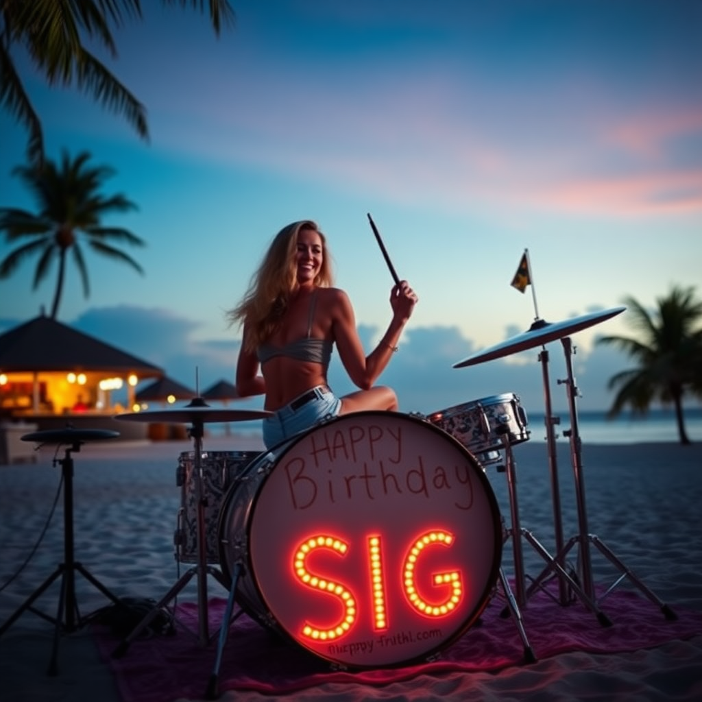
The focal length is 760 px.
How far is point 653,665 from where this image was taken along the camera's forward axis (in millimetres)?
2896

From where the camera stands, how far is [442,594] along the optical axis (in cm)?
301

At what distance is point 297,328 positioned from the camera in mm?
3566

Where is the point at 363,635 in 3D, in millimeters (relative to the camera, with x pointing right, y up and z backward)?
(49, -1107, -2947)

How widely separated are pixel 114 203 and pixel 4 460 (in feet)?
67.7

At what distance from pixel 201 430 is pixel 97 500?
273 inches

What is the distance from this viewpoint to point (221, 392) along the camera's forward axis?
33.8 m

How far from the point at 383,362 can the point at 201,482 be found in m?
0.99

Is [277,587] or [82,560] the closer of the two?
[277,587]

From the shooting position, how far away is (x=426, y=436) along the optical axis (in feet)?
9.95

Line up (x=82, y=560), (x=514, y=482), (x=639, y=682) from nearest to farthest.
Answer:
(x=639, y=682) < (x=514, y=482) < (x=82, y=560)

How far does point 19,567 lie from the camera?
5562mm

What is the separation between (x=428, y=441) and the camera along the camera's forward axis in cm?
303

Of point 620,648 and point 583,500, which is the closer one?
point 620,648

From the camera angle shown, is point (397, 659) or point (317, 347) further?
point (317, 347)

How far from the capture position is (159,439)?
104 feet

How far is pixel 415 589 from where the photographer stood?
298cm

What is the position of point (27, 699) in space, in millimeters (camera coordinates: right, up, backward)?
(-1207, -1302, -2826)

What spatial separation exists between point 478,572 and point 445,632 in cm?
27

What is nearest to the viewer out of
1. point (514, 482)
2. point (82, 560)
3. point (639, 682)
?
point (639, 682)

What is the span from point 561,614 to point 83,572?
2356 millimetres

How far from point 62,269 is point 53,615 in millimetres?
32606

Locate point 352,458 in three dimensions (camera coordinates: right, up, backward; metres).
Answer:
(0.01, -0.42, -2.95)
